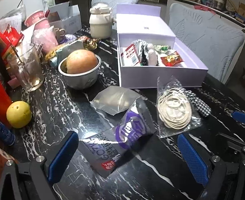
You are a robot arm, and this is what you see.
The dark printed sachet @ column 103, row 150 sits 0.150 meters from the camera.
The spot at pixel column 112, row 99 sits 0.199 meters from the camera.
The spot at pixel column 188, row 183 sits 0.141 meters from the camera.
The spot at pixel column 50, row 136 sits 0.194 meters from the camera.
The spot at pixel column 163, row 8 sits 1.634 meters from the camera.
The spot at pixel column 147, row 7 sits 0.476 meters from the camera.
